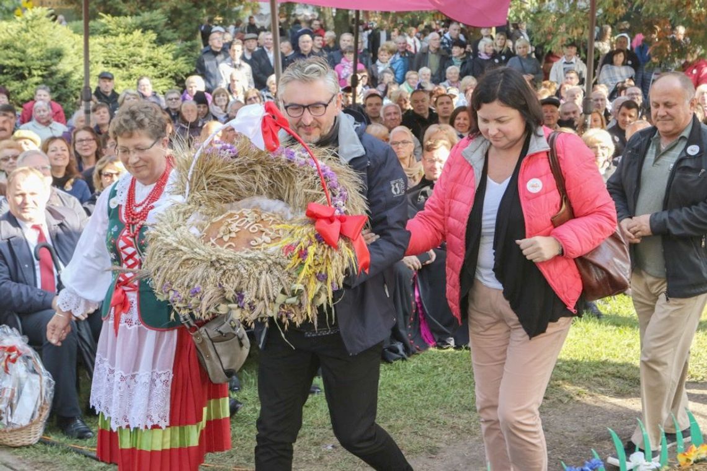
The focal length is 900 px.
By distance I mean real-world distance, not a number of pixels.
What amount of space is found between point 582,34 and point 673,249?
1207cm

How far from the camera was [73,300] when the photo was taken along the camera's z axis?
4250mm

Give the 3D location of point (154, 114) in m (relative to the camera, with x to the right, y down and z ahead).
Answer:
(-0.92, -0.55, 4.11)

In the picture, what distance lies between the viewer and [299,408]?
3.85 meters

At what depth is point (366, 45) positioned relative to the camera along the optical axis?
2119cm

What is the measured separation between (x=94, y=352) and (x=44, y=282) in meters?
0.57

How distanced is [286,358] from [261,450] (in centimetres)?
41

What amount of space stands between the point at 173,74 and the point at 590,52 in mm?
12143

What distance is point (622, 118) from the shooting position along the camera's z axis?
37.2ft

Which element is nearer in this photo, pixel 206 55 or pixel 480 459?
pixel 480 459

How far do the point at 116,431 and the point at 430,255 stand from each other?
3756 millimetres

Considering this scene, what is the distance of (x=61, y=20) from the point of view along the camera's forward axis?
22.1 m

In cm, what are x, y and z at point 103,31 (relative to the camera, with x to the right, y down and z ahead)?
(-576, -469, 2062)

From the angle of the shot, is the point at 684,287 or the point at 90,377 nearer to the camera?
the point at 684,287

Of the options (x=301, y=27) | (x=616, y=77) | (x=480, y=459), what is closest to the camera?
(x=480, y=459)

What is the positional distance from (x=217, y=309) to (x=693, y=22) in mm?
10876

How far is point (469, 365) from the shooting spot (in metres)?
6.85

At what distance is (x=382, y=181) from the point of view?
11.9ft

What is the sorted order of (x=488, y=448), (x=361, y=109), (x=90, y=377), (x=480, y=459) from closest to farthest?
(x=488, y=448) < (x=480, y=459) < (x=90, y=377) < (x=361, y=109)

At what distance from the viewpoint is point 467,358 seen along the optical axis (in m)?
7.07

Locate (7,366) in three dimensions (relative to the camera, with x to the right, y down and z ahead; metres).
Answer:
(-2.05, 0.78, 5.31)

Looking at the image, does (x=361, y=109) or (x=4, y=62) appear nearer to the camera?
(x=361, y=109)

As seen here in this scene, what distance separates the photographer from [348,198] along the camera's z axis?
339 cm
